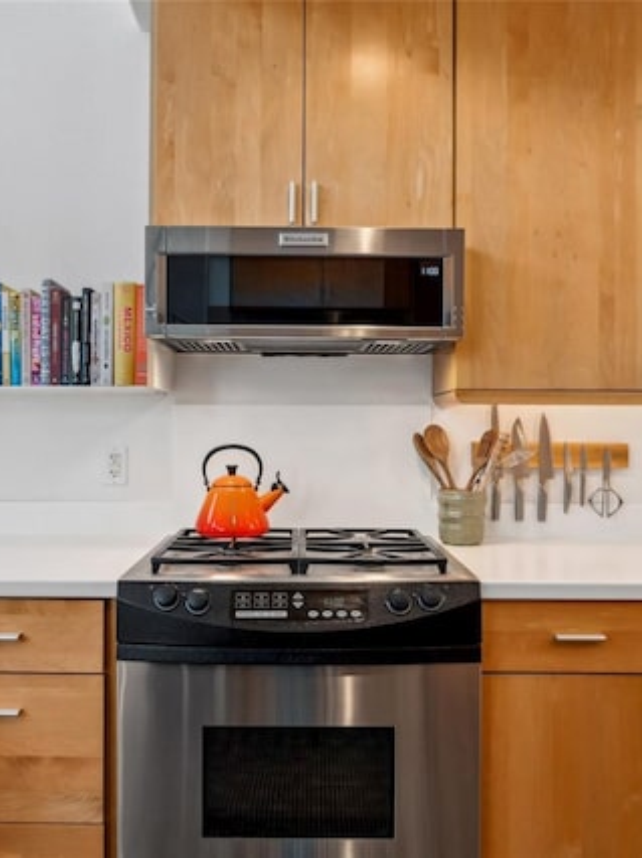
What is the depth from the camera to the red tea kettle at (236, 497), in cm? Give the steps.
Edges: (239, 443), (239, 539)
Real span across the view ~ 22.0 cm
Apparent span = 539 - 443 = 96 px
Focal length ~ 800 px
Distance from the camera = focal length * real span / apparent span = 800 * 22.0 / 96 = 183.3 cm
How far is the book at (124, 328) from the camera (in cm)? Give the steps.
Edges: (124, 281), (124, 386)
Real span across the view ~ 25.8 cm
Apparent span = 386 - 281 = 105 px
Distance from the camera = focal length * real span / apparent span = 800 * 25.8 / 105 = 196.6 cm
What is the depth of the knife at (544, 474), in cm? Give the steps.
Edges: (544, 413), (542, 522)
Real span across the view ~ 29.9 cm
Apparent span = sqrt((544 - 542)**2 + (522 - 413)**2) = 109 px
Distance from the camera = focal length * real span / apparent span = 800 * 29.9 / 109 = 219.4 cm
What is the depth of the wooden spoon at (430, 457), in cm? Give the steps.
Edges: (413, 433), (446, 489)
Real span across the view ~ 17.3 cm
Apparent span = sqrt((446 - 413)**2 + (489 - 433)**2) = 65 px
Distance from the camera = focal length * real span / apparent span = 800 * 17.3 / 65 = 212.9 cm
